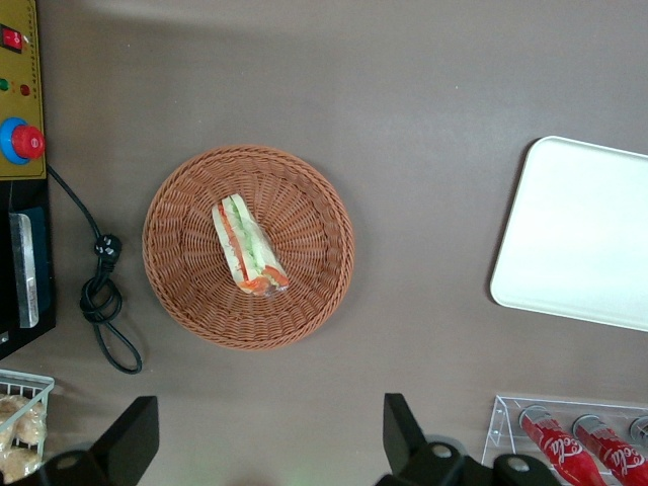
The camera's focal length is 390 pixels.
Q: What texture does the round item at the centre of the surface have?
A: It has a woven wicker texture arranged in concentric rings.
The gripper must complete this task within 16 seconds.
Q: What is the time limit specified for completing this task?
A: 16 seconds
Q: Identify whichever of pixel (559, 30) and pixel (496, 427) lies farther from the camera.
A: Pixel (496, 427).
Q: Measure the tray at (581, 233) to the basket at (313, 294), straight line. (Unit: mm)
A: It's about 423 millimeters.
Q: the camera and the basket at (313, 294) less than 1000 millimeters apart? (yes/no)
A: Yes.
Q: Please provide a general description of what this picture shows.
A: The picture shows a grey surface with a wrapped sandwich in a round wicker basket, surrounded by a white tray, a black cable, red-labelled bottles in a clear container, a white wire basket and part of a yellow and black device.
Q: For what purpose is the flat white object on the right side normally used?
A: Carrying or serving items
